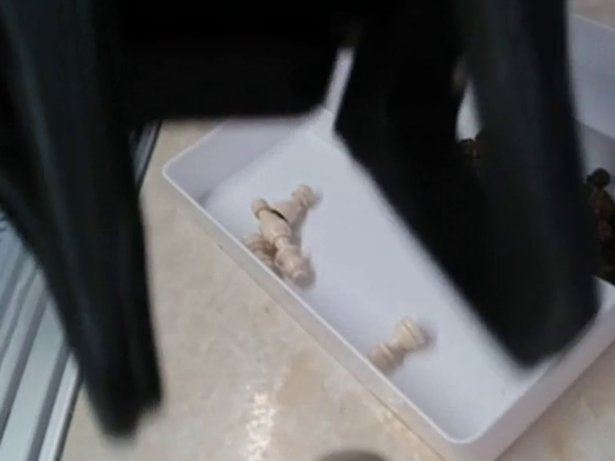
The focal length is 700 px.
The depth of the spot at pixel [506, 319] is 9.3cm.
Relative to the camera, the spot at pixel [163, 152] sits at a depth of 51.2cm.
Of the pair the spot at pixel [347, 231] and the spot at pixel [108, 289], the one farther out is the spot at pixel [347, 231].
Looking through the camera, the spot at pixel [47, 156] is about 6.5cm away.
The real-world distance between the spot at pixel [379, 220] and the spot at pixel [506, 319] is approximately 31.0cm.
The z-distance from the camera to the spot at pixel [379, 220] is 40.3cm.
The estimated depth of the spot at pixel [94, 365] from the camera is 6.1cm.
